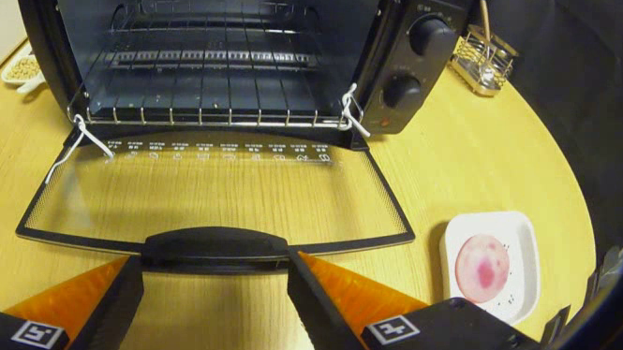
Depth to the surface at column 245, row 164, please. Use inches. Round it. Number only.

11

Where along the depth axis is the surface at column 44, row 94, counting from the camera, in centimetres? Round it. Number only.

26

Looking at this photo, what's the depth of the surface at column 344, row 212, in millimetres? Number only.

271

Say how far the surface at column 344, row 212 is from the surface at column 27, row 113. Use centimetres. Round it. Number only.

38

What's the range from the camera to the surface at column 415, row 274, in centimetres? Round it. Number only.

24

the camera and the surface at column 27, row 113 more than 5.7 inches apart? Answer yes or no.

Yes

